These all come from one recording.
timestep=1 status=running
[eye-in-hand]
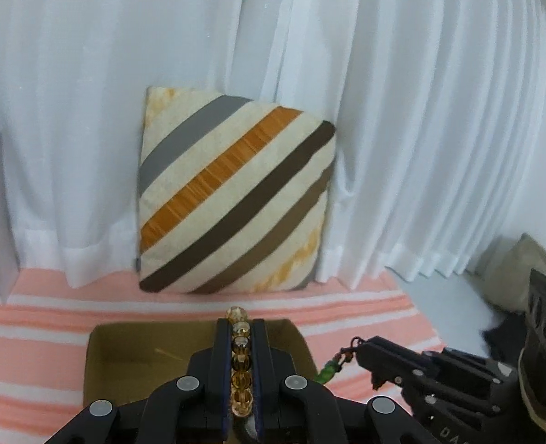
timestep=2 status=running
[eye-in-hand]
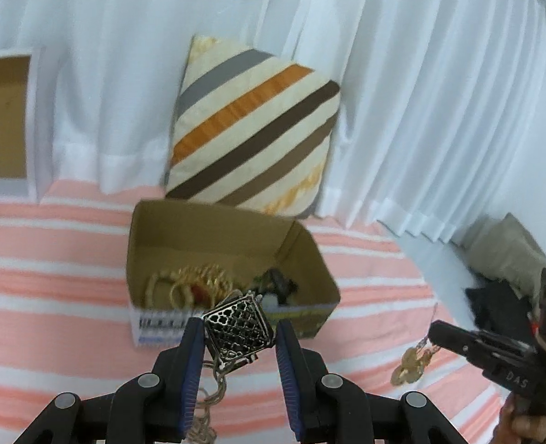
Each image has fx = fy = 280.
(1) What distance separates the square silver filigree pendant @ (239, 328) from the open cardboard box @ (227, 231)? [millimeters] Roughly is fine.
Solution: approximately 381 mm
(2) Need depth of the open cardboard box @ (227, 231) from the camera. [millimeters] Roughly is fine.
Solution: approximately 483 mm
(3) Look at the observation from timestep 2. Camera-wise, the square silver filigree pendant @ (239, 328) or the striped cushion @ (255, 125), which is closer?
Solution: the square silver filigree pendant
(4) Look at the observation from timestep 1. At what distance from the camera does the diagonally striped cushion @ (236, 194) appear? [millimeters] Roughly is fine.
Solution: approximately 486 mm
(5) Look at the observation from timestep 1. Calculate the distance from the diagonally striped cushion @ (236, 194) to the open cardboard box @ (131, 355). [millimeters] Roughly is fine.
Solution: approximately 312 mm
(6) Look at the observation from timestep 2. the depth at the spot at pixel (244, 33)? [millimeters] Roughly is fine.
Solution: approximately 541 mm
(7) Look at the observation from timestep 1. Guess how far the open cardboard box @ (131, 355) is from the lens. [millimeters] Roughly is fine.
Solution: approximately 334 mm
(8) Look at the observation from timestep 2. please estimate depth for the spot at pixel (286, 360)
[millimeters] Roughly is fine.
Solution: approximately 91 mm
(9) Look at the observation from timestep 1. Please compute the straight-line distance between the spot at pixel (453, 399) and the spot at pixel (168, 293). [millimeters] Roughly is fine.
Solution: approximately 506 mm
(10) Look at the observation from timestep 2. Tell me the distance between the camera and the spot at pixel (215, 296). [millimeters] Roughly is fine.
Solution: approximately 397 mm
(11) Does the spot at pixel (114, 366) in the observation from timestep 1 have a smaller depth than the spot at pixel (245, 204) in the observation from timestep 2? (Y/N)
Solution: Y
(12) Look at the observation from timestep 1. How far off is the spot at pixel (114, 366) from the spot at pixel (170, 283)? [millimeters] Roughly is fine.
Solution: approximately 201 mm
